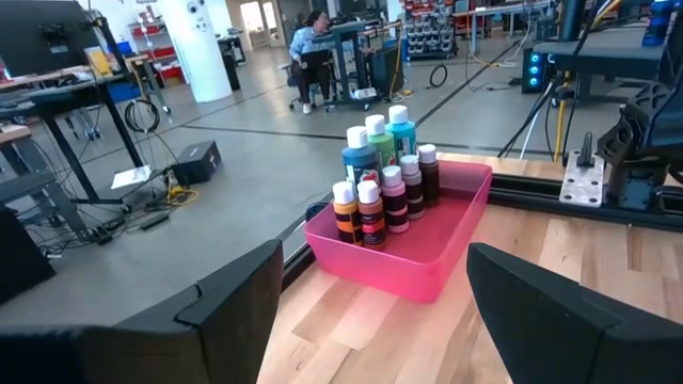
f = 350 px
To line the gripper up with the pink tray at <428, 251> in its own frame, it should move 4.1 inches to the right and 7.0 inches down.
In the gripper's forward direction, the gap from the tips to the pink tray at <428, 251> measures 12.7 inches.
